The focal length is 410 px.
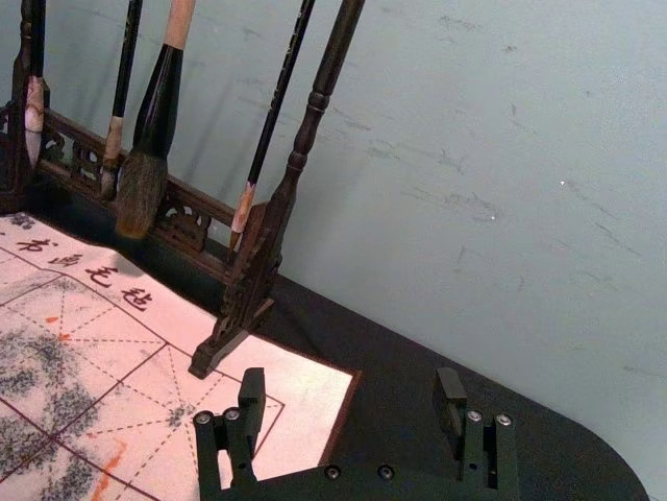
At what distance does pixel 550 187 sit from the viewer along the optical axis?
352 mm

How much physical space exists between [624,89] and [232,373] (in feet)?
1.219

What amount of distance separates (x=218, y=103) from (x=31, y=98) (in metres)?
0.156

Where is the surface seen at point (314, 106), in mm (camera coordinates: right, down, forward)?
(-10, -88, 250)

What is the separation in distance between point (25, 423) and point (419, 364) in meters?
0.307

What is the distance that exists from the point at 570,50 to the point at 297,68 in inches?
8.95

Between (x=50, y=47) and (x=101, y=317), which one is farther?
(x=50, y=47)

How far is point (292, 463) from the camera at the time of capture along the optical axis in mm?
259

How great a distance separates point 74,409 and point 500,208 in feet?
1.167

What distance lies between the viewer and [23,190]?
0.372m

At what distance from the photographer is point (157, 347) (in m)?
0.301

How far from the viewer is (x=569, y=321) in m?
0.384

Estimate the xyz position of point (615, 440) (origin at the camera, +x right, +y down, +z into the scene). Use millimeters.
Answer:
(287, 192, 410)

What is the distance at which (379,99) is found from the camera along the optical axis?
0.368 meters

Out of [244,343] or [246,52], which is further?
[246,52]

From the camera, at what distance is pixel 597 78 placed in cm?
31.8

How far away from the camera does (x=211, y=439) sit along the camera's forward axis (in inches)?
5.10

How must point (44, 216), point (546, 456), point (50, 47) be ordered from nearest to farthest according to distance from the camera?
1. point (546, 456)
2. point (44, 216)
3. point (50, 47)

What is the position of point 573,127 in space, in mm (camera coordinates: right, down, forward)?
(199, -101, 333)

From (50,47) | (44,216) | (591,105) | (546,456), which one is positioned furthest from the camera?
(50,47)

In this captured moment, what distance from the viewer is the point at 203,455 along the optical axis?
124mm

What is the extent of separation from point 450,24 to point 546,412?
1.222 ft

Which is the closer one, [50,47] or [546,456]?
[546,456]
